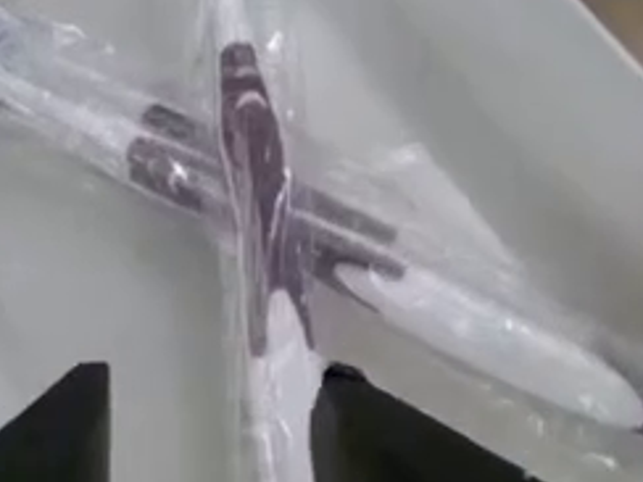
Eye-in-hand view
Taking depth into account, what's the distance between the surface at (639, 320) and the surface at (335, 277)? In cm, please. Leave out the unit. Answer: 6.5
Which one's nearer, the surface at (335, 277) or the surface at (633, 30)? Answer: surface at (335, 277)
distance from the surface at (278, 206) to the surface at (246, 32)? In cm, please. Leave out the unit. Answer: 3.8
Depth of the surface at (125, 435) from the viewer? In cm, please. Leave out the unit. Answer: 18.9
